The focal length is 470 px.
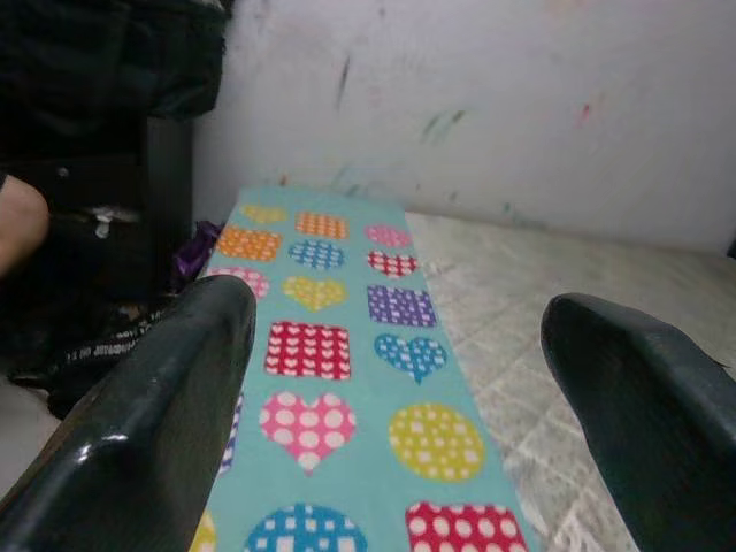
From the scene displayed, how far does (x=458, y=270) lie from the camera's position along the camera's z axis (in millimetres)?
1126

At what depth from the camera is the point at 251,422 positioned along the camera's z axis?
0.600 meters

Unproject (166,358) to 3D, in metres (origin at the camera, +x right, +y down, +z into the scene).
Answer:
(-0.029, 0.012, 0.066)

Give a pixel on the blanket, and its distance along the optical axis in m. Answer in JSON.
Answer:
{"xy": [321, 345], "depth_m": 0.766}

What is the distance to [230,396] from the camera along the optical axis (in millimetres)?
86

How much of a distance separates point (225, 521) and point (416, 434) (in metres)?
0.265

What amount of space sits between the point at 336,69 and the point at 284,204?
39.0 centimetres

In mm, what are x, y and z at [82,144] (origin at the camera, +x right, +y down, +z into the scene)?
(-586, -264, 938)

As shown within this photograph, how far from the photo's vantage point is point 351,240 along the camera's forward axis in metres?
1.133

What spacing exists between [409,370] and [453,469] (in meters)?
0.190

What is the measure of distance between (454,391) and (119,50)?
842 millimetres

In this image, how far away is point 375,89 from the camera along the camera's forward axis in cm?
129.0

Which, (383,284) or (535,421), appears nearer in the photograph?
(535,421)

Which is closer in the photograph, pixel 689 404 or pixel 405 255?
pixel 689 404

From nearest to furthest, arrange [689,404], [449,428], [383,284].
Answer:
1. [689,404]
2. [449,428]
3. [383,284]

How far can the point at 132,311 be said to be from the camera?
3.719ft

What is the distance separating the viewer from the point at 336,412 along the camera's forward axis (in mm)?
644

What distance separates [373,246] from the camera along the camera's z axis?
113.5 centimetres
